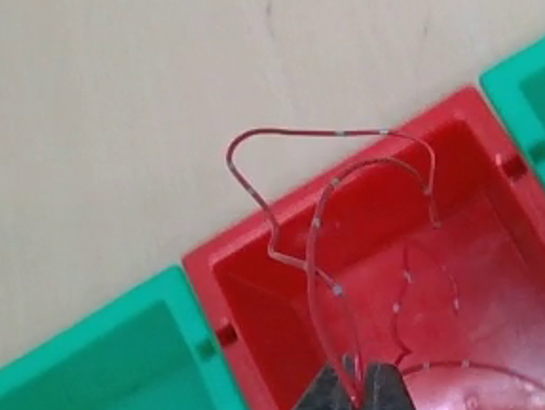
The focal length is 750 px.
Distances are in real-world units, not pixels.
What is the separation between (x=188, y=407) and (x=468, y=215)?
0.152 m

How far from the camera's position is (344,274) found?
0.328 meters

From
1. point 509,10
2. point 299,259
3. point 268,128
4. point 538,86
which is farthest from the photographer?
point 268,128

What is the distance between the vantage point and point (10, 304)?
38.9 cm

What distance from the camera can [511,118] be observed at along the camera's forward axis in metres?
0.242

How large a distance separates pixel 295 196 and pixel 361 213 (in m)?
0.033

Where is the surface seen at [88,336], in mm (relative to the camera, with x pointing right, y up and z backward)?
(-67, -49, -283)

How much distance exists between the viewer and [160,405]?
1.127ft

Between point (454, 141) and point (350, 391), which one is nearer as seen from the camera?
point (350, 391)

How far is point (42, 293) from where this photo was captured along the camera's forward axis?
0.385 m

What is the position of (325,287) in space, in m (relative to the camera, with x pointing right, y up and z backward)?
(0.024, -0.037, -0.329)

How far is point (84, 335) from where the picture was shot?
0.930 ft

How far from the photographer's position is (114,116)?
0.398 meters

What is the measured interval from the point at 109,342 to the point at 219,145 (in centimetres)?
12.1

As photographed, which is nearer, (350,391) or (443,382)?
(350,391)

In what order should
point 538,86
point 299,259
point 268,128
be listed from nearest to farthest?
point 538,86 < point 299,259 < point 268,128

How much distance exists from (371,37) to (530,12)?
74 millimetres

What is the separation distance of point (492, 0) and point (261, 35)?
113 mm

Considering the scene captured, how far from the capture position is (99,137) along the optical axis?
1.305 feet

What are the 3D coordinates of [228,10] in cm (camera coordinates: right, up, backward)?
(-2.0, 9.6, -39.1)

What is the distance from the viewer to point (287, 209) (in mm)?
269

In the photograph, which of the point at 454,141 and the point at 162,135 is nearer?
the point at 454,141

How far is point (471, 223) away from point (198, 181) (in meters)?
0.134
